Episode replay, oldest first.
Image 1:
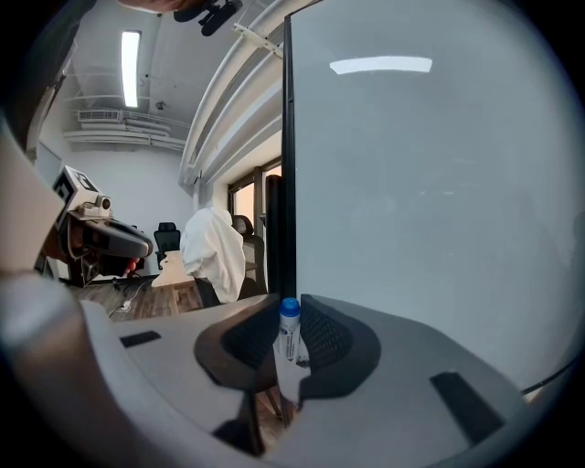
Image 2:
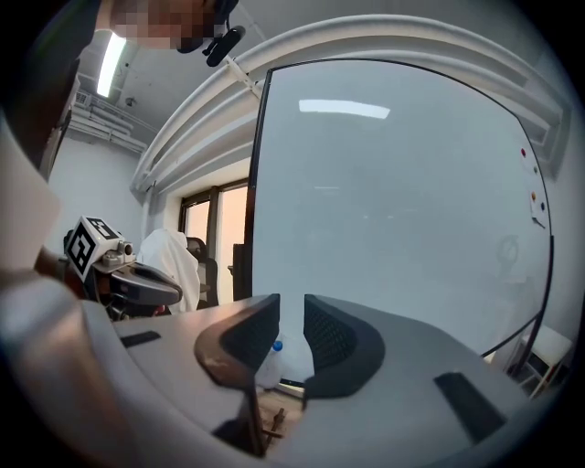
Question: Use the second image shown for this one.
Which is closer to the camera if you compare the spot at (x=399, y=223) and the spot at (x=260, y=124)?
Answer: the spot at (x=399, y=223)

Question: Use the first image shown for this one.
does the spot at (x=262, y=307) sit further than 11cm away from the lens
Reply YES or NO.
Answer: NO

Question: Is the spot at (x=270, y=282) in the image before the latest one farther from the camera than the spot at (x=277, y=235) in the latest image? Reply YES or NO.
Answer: NO

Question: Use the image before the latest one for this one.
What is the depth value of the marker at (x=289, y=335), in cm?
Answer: 10.2cm

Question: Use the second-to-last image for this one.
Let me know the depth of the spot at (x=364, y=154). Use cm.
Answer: 11.4cm

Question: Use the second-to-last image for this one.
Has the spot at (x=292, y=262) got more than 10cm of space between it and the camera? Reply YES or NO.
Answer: YES

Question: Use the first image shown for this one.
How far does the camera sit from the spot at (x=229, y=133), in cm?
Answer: 115.7cm

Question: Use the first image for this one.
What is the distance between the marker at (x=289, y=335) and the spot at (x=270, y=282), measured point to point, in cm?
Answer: 8.4cm

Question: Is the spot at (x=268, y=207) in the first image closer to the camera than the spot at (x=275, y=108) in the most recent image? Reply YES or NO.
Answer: YES

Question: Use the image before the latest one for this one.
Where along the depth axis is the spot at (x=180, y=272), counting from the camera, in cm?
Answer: 87.6cm

